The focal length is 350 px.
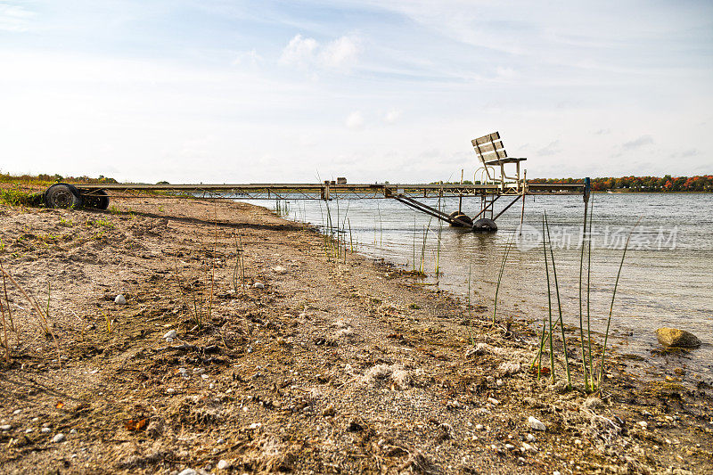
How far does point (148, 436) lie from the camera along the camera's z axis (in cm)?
230

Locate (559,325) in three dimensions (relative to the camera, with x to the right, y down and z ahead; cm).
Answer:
(290, 126, 500)

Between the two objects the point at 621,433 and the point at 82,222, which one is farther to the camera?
the point at 82,222

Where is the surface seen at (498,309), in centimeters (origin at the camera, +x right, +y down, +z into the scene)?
(237, 120, 581)

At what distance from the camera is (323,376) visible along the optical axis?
129 inches

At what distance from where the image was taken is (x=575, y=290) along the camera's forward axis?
6863 mm

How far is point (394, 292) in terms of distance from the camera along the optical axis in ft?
21.6

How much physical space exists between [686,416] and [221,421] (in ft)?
12.5

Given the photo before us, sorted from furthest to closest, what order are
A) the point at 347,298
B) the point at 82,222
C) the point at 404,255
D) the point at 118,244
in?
1. the point at 404,255
2. the point at 82,222
3. the point at 118,244
4. the point at 347,298

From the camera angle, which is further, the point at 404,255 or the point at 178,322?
the point at 404,255

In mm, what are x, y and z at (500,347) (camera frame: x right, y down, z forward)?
(1735, 1321, 4207)

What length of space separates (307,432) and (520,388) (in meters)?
2.08

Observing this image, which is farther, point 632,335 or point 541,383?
point 632,335

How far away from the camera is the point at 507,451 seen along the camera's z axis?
2.47 m

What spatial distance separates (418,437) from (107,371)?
2.63m

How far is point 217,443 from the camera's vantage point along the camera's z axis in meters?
2.32

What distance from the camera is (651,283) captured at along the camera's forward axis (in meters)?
7.32

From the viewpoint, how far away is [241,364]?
3393 millimetres

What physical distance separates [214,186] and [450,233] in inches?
469

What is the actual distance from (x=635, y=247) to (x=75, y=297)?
15.6 metres

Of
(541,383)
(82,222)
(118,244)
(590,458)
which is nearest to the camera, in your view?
(590,458)

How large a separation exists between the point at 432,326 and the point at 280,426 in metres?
2.86

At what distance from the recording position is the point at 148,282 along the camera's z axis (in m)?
5.43
